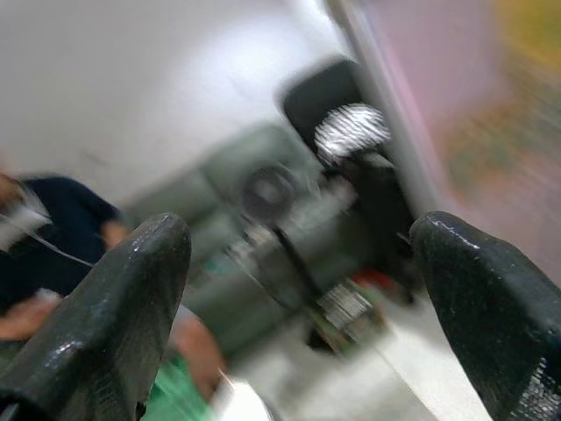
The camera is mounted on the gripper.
[request] Find the depth of pixel (209, 381).
[A] 433.4 cm
[B] 938.8 cm
[C] 92.4 cm
[D] 200.1 cm
[reply] C
[request] How much is the distance from pixel (112, 258) to pixel (172, 267)?
[reply] 1.6 cm
[request] I need to know: is pixel (178, 248) nearer the camera than pixel (500, 260) is?
[A] No
[B] Yes
[reply] A
[request] Estimate the distance between the camera and pixel (112, 258).
[A] 15.8 cm
[B] 33.7 cm
[C] 7.4 cm
[D] 71.8 cm
[reply] C
[request] Distance of pixel (423, 240) relative to pixel (178, 248)?
[A] 20.4 cm
[B] 6.4 cm
[C] 11.4 cm
[reply] B
[request] Tell me the distance from the viewpoint to pixel (423, 240).
[A] 4.9 cm
[B] 9.5 cm
[reply] B
